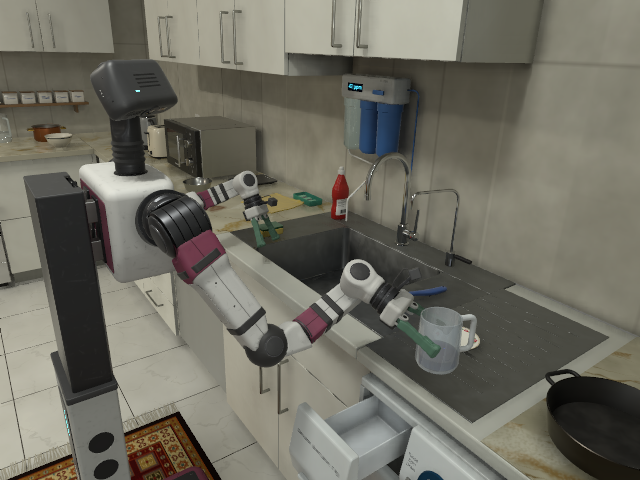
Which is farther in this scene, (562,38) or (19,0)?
(19,0)

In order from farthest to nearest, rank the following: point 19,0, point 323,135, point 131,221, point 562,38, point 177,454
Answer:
point 19,0, point 323,135, point 177,454, point 562,38, point 131,221

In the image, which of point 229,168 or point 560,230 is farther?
point 229,168

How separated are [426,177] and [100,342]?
122.2 centimetres

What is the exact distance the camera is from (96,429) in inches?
42.57

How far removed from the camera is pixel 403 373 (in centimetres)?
110.9

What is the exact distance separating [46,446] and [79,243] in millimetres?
1536

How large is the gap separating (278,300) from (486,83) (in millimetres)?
942

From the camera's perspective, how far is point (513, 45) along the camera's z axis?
1.30 m

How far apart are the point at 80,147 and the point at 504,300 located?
2.98 meters

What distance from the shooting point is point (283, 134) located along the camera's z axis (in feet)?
8.30

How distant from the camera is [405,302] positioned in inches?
39.62

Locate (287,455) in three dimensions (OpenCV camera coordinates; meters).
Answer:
(-0.116, 0.772, 1.737)

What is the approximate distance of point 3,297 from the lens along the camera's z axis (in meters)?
3.18

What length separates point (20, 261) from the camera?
327.8cm

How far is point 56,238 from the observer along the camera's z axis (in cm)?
91.8

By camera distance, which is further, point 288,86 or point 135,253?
point 288,86

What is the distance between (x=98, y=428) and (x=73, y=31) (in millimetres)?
3104

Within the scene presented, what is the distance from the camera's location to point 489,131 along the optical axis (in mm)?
1528

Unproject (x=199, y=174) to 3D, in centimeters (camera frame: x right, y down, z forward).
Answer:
(-63.9, -34.7, 257.1)

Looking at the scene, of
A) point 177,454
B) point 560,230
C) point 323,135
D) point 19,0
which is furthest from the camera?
point 19,0

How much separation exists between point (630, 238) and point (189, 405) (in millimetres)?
1918

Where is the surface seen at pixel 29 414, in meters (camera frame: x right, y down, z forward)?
(-1.316, 0.790, 2.197)
